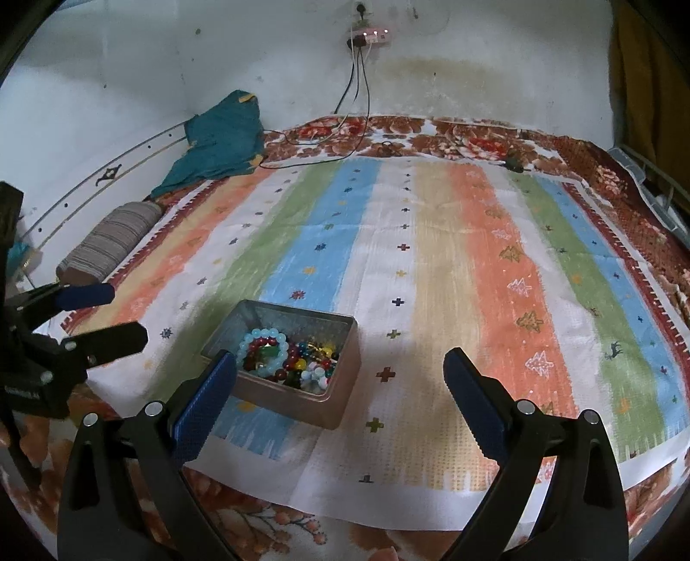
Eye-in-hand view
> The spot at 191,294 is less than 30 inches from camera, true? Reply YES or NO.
YES
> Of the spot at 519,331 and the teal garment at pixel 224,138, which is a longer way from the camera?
the teal garment at pixel 224,138
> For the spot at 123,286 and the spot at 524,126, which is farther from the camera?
the spot at 524,126
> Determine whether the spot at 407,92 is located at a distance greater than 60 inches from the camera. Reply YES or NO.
NO
